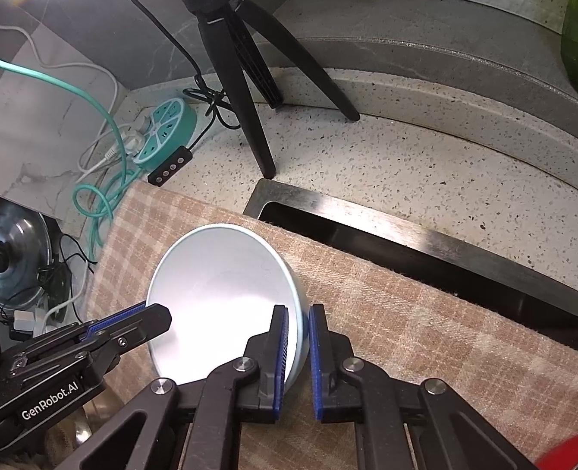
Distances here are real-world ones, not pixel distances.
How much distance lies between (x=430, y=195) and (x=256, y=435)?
0.767ft

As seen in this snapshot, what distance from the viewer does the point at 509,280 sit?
148 millimetres

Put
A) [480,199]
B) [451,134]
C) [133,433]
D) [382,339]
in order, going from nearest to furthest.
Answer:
[133,433] → [382,339] → [480,199] → [451,134]

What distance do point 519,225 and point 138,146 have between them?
45.8cm

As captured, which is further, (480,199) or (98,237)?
(98,237)

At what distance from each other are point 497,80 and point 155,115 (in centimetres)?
43.4

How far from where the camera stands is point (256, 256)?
143 millimetres

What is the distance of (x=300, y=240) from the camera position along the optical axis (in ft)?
0.633

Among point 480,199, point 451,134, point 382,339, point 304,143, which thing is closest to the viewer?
point 382,339

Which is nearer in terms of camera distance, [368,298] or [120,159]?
[368,298]

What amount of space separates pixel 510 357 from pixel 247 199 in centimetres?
26.2

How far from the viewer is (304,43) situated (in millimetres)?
194

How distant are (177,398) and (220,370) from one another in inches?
0.67

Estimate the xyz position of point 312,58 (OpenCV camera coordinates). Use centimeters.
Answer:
(1.6, -13.5, 17.1)

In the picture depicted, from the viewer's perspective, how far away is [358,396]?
6.6 cm

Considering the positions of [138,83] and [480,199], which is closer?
[480,199]

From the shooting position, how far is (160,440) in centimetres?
4.6

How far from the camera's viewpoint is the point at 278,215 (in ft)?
0.793

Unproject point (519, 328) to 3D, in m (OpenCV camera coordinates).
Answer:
(0.148, 0.059, 0.114)

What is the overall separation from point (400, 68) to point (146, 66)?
366mm

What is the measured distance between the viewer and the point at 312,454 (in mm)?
139

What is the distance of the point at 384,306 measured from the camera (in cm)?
15.7

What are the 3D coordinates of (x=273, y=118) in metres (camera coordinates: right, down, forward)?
(-0.019, -0.133, 0.284)
